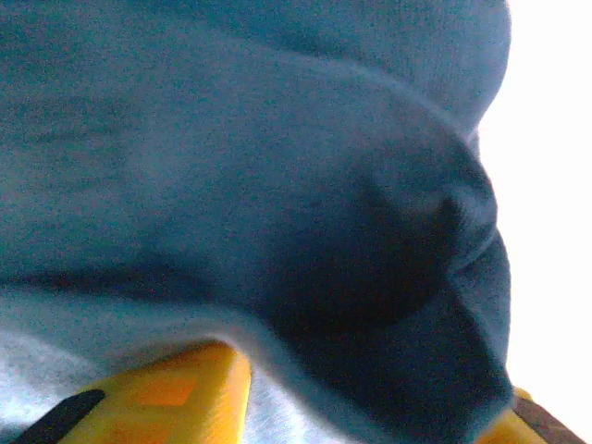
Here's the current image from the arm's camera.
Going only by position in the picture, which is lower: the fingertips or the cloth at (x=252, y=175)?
the fingertips

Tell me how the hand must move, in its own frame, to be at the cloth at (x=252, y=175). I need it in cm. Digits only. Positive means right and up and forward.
-1.1, 4.6, 0.8

